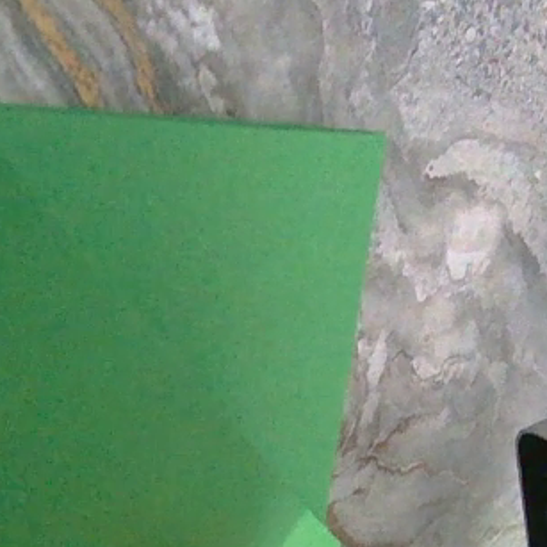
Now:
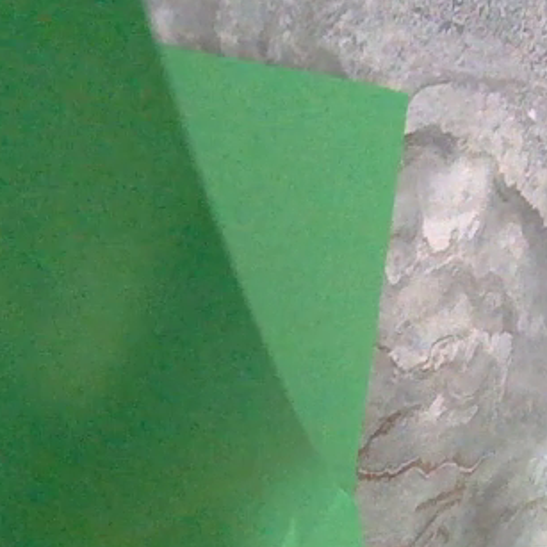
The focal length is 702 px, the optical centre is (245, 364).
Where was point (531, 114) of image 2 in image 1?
[537, 174]
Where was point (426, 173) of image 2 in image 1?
[453, 212]
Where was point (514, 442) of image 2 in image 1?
[501, 465]
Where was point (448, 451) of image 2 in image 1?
[448, 460]
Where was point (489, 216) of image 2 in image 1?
[497, 256]
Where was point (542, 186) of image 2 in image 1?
[541, 237]
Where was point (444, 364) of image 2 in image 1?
[452, 380]
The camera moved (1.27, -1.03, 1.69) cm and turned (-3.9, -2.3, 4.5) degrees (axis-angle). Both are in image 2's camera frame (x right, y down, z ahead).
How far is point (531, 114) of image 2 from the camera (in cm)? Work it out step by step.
Same point in image 1: (537, 174)
Lens distortion: small
Without the rotation = (537, 174) rotated by (3.9, 2.3, -4.5) degrees = (559, 93)
Parallax in x = 559 - 531 = 28 px
Pixels from centre = 559 - 245 = 314 px
Depth = (focal length × move right - pixels from centre × move ahead) / parallax = (702 × 1.27 - 314 × 1.69) / 28 = (891.54 - 530.66) / 28 = 360.88 / 28 = 12.9 cm
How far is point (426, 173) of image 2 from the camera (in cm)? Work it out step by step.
Same point in image 1: (453, 212)
Lens distortion: small
Without the rotation = (453, 212) rotated by (3.9, 2.3, -4.5) degrees = (473, 141)
Parallax in x = 473 - 426 = 47 px
Pixels from centre = 473 - 245 = 228 px
Depth = (focal length × move right - pixels from centre × move ahead) / parallax = (702 × 1.27 - 228 × 1.69) / 47 = (891.54 - 385.32) / 47 = 506.22 / 47 = 10.8 cm
